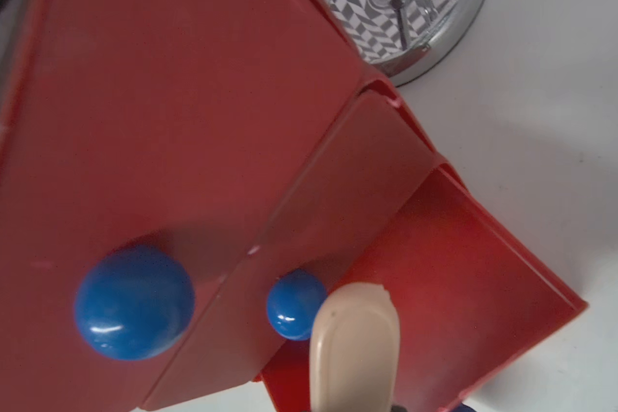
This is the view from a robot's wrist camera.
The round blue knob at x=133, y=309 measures 3.2 centimetres across.
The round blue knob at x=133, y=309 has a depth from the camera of 9.3 centimetres.
